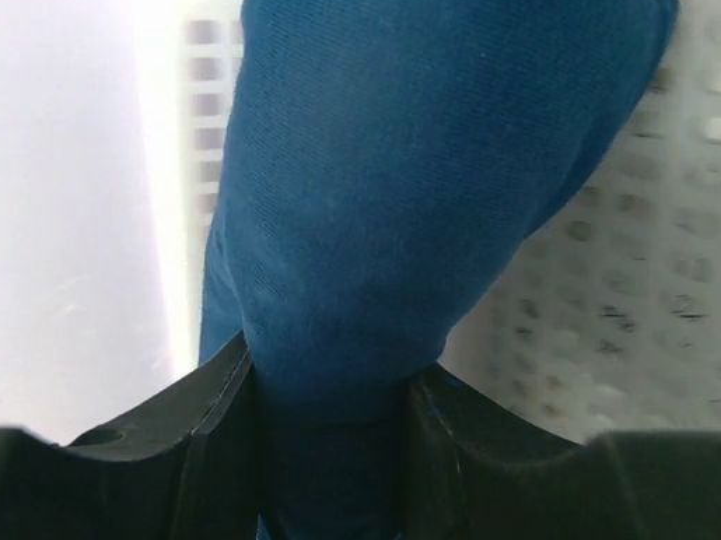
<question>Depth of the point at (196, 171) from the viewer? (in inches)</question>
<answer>6.6 inches</answer>
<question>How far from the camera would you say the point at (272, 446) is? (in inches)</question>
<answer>4.3 inches</answer>
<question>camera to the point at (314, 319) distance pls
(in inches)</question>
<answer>3.7 inches</answer>
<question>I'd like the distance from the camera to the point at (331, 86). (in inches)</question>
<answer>3.0 inches</answer>
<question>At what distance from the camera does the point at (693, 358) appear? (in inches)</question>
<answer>4.7 inches</answer>
